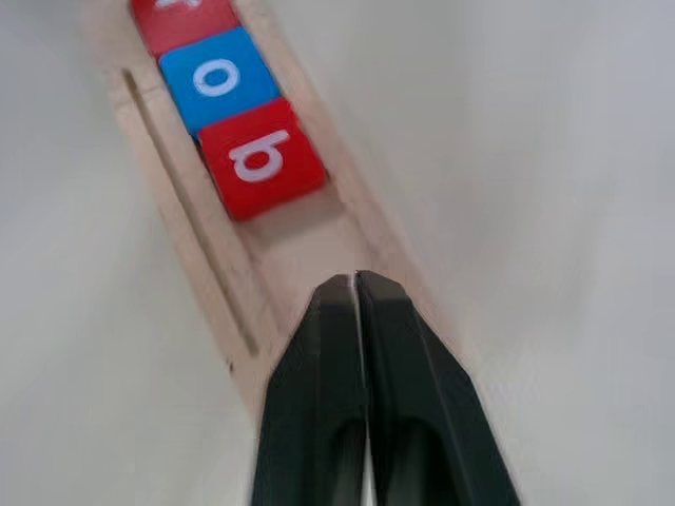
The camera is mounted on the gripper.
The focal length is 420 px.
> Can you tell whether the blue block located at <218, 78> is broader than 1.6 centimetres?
Yes.
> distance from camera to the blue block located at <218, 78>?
0.13 metres.
